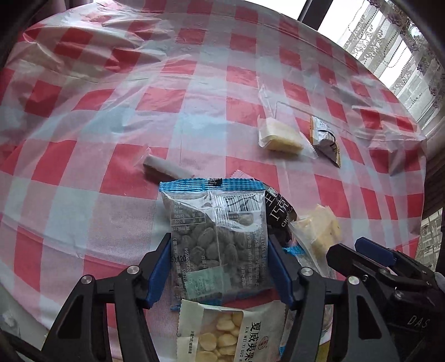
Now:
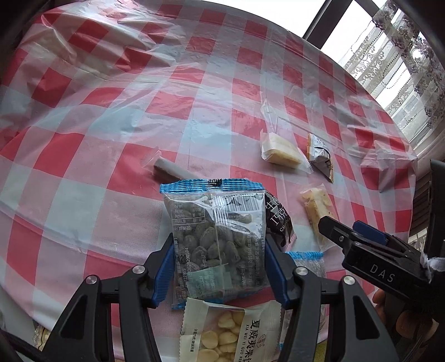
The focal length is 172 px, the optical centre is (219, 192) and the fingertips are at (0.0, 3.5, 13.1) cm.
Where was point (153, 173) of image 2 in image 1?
[144, 172]
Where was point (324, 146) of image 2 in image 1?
[328, 128]
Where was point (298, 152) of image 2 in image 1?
[300, 137]
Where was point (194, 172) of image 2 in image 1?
[186, 167]
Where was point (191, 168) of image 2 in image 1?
[183, 163]
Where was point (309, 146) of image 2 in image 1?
[312, 130]
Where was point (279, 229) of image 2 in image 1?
[281, 225]
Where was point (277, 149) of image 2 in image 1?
[276, 134]
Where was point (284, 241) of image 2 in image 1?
[288, 236]
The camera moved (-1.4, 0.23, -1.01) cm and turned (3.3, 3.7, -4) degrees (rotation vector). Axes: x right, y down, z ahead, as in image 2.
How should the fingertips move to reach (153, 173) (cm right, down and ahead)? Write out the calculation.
Same point in image 1: (144, 172)
Lens distortion: small
Without the rotation = (144, 172) rotated by (-3.3, -3.7, 4) degrees = (132, 176)
Disparity in x = 132 - 153 = -21 px
Pixels from centre = 132 - 219 = -87 px
Depth = (focal length * move right - pixels from centre * move ahead) / disparity = (172 * (-1.4) - (-87) * (-1.01)) / (-21) = (-240.8 - 87.87) / (-21) = -328.67 / (-21) = 15.7 cm
Right of the camera ~ -6.4 cm
Down from the camera ~ -1.8 cm
Offset = (right, down, depth) - fingertips = (-6.4, -1.8, 15.7) - (0.0, 3.5, 13.1) = (-6.4, -5.3, 2.6) cm
Between the fingers? no
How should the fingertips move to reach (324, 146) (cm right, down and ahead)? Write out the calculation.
Same point in image 1: (328, 128)
Lens distortion: too large to triangulate
Estimated depth ~ 22.7 cm
Right of the camera ~ 16.6 cm
Down from the camera ~ -7.3 cm
Offset = (right, down, depth) - fingertips = (16.6, -7.3, 22.7) - (0.0, 3.5, 13.1) = (16.6, -10.8, 9.6) cm
Between the fingers? no
